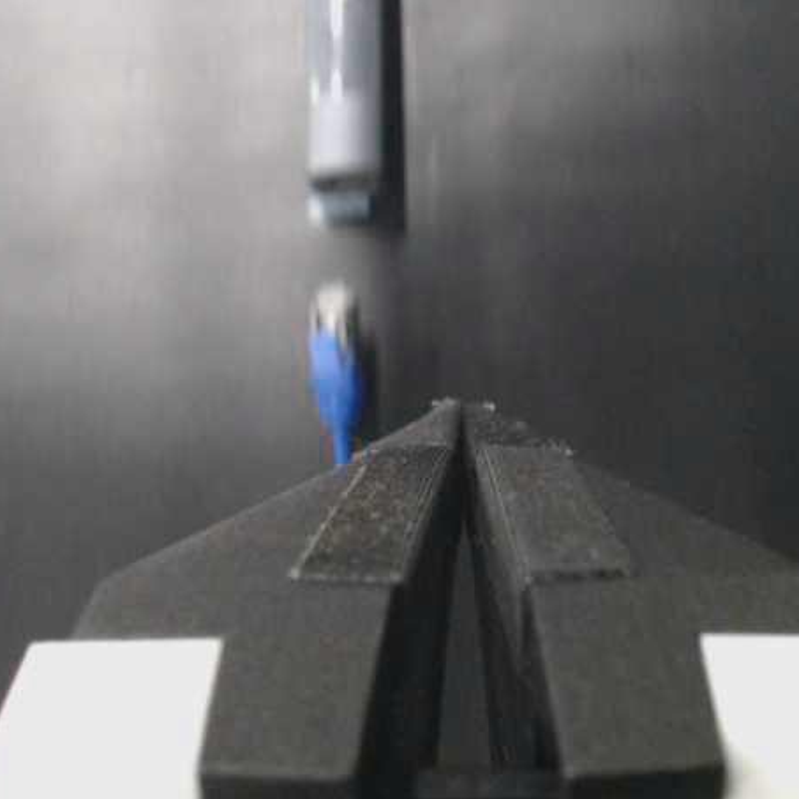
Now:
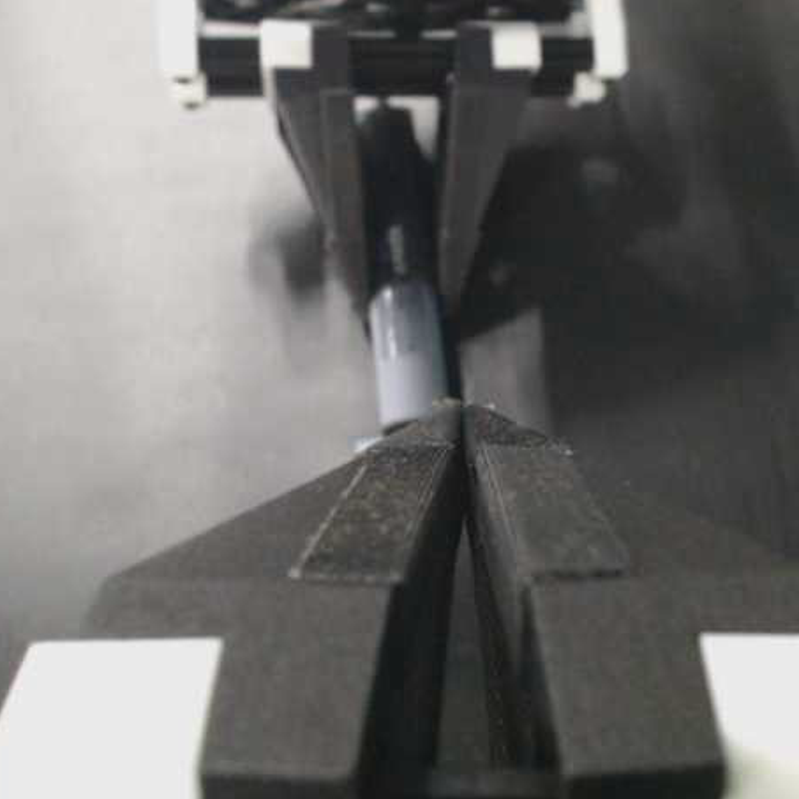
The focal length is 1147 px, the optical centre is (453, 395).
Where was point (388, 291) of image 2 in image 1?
moved
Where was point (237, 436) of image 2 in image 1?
[176, 196]
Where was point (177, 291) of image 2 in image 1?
[107, 25]
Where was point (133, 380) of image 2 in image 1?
[59, 126]
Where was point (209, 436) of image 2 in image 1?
[145, 195]
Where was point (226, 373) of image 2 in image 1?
[164, 123]
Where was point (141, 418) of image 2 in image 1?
[70, 171]
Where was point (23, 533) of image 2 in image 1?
out of view
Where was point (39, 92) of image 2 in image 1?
out of view
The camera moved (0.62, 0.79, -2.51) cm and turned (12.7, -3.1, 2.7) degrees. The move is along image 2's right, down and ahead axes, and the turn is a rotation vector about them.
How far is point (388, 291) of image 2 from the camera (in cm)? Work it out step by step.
In image 1: it moved, so can't triangulate
Estimated depth: about 34.7 cm
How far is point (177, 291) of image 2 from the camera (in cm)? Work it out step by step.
In image 1: (107, 25)
Lens distortion: small
With the camera's turn undone = (107, 25) rotated by (-12.7, 3.1, -2.7) degrees = (177, 308)
Shift in y = 308 - 291 = 17 px
Pixels from centre = 308 - 395 = -87 px
Depth = (focal length * move down - pixels from centre * move ahead) / shift = (1147 * 0.79 - (-87) * (-2.51)) / 17 = (906.13 - 218.37) / 17 = 687.76 / 17 = 40.5 cm
